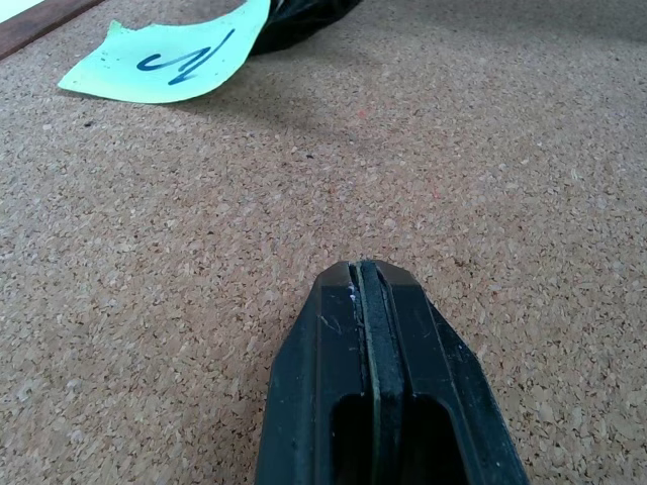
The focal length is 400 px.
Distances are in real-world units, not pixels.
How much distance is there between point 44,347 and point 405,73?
0.15 metres

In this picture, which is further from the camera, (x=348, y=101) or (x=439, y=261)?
(x=348, y=101)

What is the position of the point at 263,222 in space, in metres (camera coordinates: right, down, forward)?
(-0.018, -0.006, 0.118)

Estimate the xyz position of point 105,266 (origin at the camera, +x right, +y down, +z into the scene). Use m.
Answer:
(-0.059, 0.006, 0.108)

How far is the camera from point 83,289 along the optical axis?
10.4 centimetres

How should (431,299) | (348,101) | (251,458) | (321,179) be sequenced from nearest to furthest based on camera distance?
(251,458)
(431,299)
(321,179)
(348,101)

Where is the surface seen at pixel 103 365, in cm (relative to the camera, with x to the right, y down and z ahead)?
(-5.2, 2.9, 9.3)

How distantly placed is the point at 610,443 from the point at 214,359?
9.2cm

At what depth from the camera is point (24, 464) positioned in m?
0.08

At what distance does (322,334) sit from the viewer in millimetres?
70

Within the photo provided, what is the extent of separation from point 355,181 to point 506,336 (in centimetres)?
6.4

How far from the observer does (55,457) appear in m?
0.08

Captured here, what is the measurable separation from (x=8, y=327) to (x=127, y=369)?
3.3cm

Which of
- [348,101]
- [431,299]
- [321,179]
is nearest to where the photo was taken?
[431,299]

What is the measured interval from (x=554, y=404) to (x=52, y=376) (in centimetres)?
11.7

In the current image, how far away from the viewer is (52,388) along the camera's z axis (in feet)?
0.29

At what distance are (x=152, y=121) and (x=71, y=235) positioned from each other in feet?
0.17

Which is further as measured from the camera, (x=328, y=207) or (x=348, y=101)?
(x=348, y=101)

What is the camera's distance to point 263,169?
13.0 cm

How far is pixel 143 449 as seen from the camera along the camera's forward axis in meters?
0.08

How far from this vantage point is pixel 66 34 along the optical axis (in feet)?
0.56

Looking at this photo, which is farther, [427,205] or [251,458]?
[427,205]

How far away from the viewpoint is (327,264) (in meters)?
0.11
